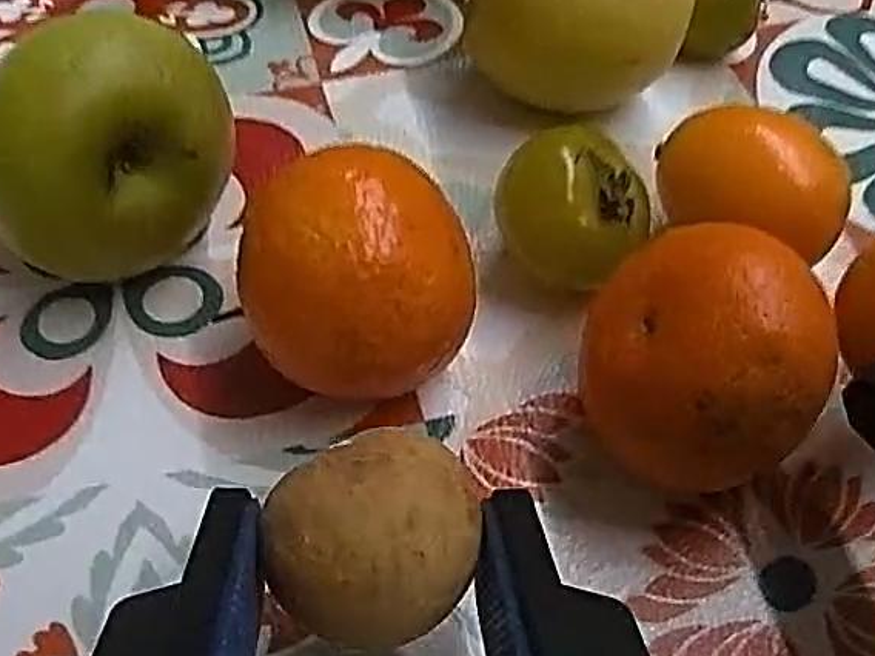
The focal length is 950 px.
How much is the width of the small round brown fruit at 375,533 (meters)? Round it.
0.03 m

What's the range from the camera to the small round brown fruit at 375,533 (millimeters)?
106 mm

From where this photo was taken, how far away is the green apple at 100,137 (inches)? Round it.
6 in

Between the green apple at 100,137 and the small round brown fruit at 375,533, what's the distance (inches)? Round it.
3 in

